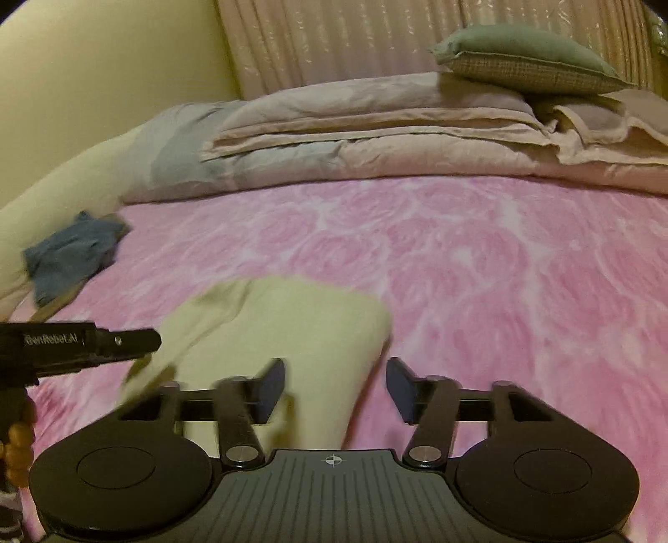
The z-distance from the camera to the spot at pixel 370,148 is 0.50 metres.
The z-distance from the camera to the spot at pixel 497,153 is 0.39 metres.
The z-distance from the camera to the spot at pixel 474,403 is 0.08 metres.
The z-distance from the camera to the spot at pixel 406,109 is 0.46 metres.
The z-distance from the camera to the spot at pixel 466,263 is 0.29 metres.
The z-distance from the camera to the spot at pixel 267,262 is 0.38 metres.
